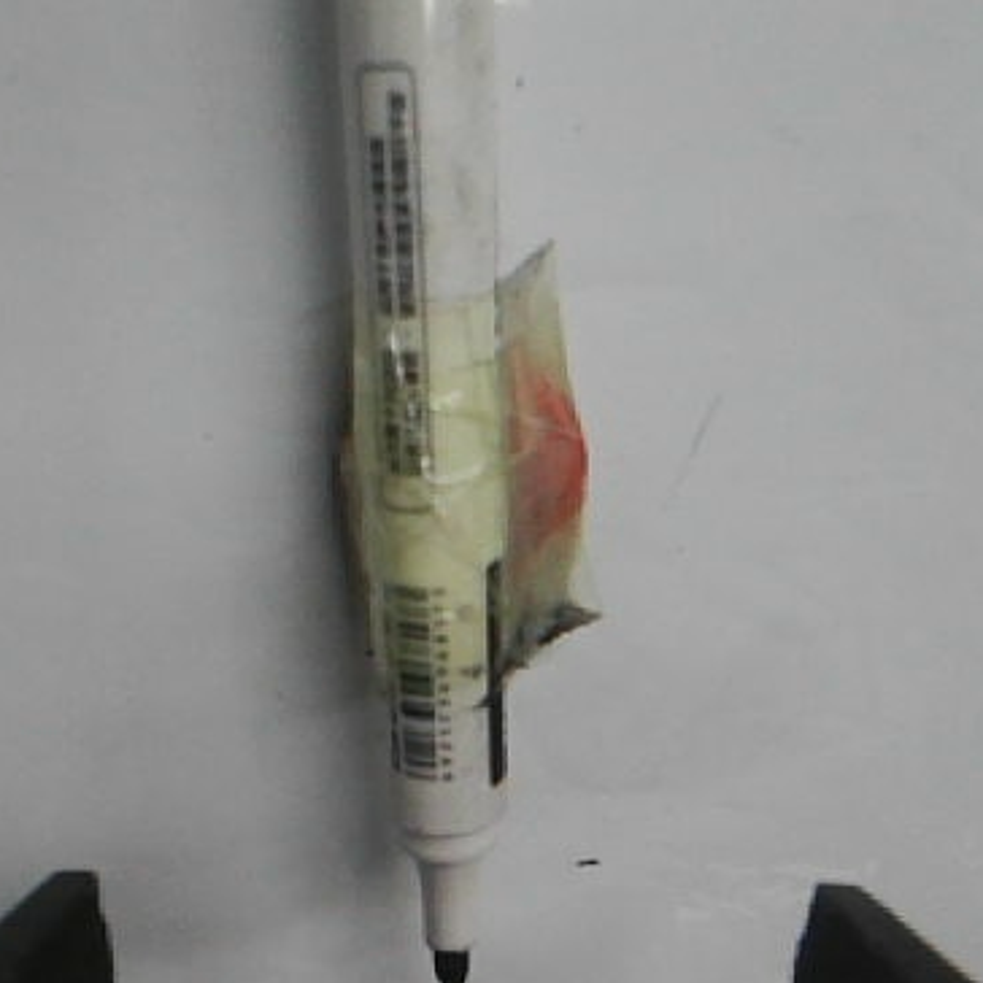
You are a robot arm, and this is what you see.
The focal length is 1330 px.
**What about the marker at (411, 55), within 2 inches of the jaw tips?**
no

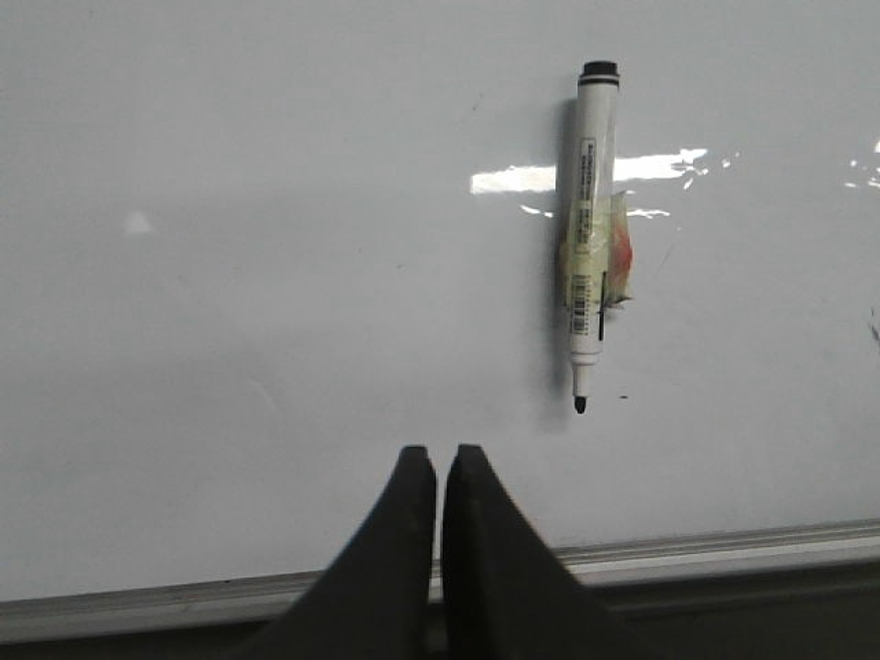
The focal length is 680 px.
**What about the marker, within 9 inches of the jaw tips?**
yes

